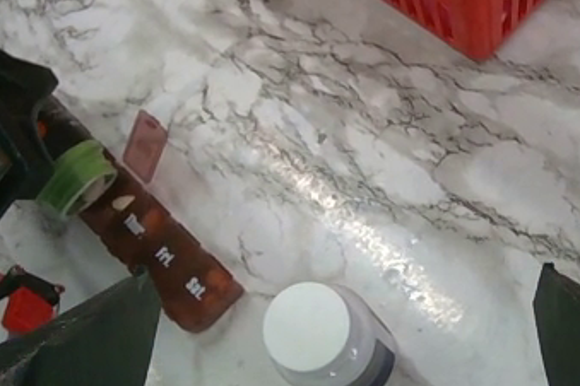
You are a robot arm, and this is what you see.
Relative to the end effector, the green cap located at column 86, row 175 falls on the left.
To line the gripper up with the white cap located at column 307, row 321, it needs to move 2.0 centimeters to the left.
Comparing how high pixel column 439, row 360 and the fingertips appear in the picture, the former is lower.
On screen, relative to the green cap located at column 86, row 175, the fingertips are lower.
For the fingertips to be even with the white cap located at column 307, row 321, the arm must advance 6.5 centimeters.
